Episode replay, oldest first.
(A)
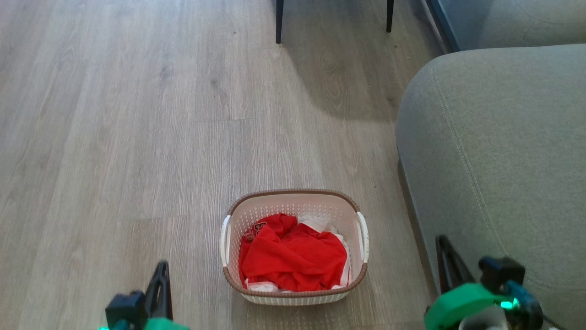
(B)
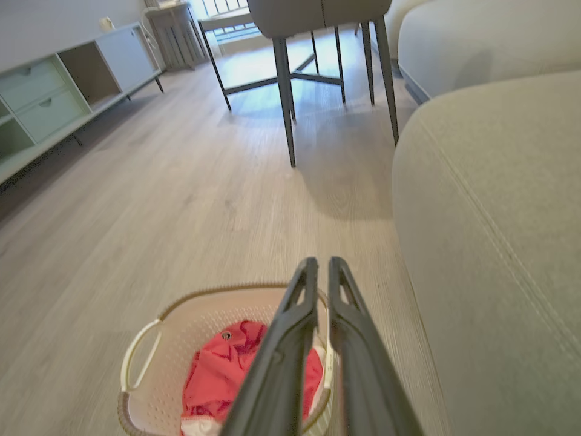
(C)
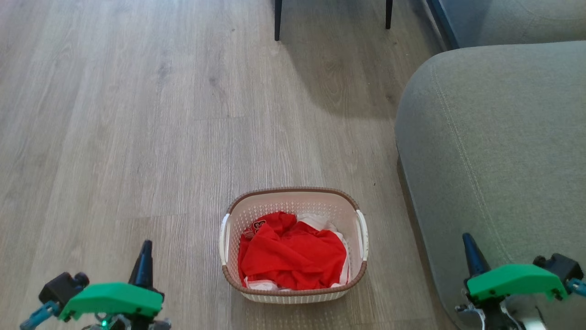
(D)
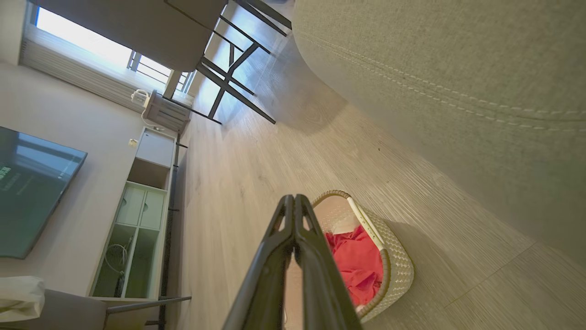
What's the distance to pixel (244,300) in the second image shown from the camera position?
53.2 cm
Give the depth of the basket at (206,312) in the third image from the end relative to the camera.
54.8 cm
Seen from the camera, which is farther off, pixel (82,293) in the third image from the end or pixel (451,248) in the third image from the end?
pixel (82,293) in the third image from the end
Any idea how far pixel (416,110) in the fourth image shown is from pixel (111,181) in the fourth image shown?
249.8 cm
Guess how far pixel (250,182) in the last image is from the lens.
109.9 cm
